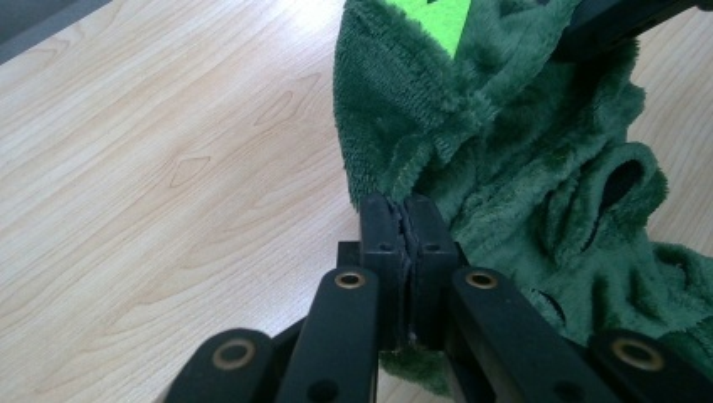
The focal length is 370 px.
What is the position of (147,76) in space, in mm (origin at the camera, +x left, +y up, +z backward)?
(158, 95, -273)

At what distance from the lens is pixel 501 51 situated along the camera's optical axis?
0.378 feet

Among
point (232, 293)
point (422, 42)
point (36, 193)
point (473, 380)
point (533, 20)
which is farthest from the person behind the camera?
point (36, 193)

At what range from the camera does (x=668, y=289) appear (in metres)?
0.170

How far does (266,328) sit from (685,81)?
324 millimetres

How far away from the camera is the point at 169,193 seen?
0.768 ft

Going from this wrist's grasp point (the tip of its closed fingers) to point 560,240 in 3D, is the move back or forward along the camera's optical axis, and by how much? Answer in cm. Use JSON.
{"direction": "forward", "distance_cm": 4.2}

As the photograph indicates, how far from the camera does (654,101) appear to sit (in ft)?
0.818

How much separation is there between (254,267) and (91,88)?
0.195 metres

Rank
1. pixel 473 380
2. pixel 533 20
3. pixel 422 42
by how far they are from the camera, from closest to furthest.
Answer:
pixel 473 380 < pixel 422 42 < pixel 533 20

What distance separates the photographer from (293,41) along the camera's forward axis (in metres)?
0.283

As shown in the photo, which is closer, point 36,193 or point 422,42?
point 422,42

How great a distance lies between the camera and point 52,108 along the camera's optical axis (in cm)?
26.4

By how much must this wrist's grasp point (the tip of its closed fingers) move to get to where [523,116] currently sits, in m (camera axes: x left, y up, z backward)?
(-0.057, 0.041, -0.031)

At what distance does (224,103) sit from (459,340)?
0.797 ft

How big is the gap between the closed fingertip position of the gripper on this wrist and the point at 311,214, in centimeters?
11.8

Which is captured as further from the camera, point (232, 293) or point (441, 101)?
point (232, 293)

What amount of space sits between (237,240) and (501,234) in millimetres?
157

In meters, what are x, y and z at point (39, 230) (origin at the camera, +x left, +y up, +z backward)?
(0.199, -0.018, -0.227)

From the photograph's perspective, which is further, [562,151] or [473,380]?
[562,151]

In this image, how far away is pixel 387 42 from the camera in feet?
0.318

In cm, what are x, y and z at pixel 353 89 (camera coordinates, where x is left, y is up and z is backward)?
(0.1, 3.3, -10.8)

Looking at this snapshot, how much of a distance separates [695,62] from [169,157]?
0.376 m

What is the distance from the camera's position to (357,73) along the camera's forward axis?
0.104m

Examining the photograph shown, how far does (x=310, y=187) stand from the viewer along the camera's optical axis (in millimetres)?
233

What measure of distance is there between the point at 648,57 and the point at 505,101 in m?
0.246

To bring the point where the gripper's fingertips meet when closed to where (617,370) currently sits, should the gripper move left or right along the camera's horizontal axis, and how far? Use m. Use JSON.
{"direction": "right", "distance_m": 0.028}
